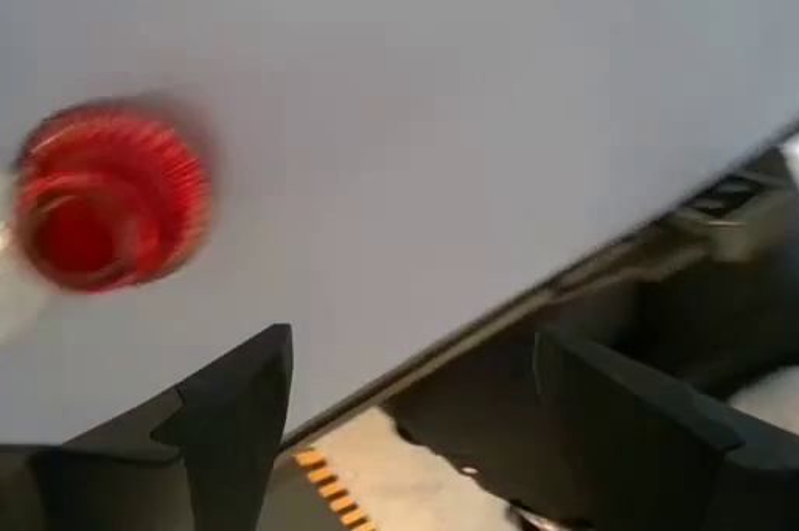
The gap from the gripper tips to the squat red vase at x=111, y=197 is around 9.7 centimetres.
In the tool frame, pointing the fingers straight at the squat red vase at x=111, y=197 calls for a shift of 8.3 centimetres to the left and 2.2 centimetres up.
